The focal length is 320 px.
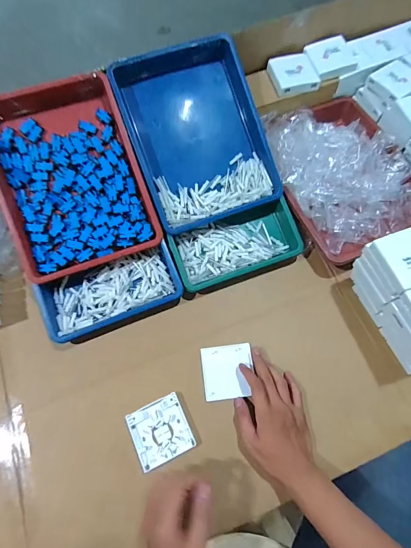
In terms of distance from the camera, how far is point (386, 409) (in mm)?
523

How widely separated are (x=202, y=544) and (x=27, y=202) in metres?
0.570

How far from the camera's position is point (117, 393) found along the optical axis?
1.828 ft

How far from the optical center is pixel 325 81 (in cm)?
64.4

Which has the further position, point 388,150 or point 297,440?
point 388,150

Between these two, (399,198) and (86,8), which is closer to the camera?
(399,198)

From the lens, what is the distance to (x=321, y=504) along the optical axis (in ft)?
1.319

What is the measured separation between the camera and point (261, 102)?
642mm

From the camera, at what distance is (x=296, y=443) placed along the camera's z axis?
460mm

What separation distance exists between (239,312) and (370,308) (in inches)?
9.07

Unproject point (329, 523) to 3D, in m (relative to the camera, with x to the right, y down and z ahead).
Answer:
(0.149, 0.301, 0.383)

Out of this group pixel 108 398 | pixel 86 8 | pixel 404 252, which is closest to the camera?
pixel 404 252

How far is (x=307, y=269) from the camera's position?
2.003 ft

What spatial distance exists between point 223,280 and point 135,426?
0.286m

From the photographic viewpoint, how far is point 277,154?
24.51 inches

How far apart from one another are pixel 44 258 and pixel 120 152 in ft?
0.762

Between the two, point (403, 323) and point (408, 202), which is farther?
point (408, 202)

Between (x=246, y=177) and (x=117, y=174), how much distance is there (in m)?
0.238

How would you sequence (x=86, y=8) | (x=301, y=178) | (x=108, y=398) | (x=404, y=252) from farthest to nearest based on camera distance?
(x=86, y=8), (x=301, y=178), (x=108, y=398), (x=404, y=252)

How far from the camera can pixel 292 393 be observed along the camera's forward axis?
51.1cm

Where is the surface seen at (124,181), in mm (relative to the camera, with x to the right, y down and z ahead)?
(-144, -165, 570)

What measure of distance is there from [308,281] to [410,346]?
19.3cm

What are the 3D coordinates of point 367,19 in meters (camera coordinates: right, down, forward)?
(0.339, -0.532, 0.664)
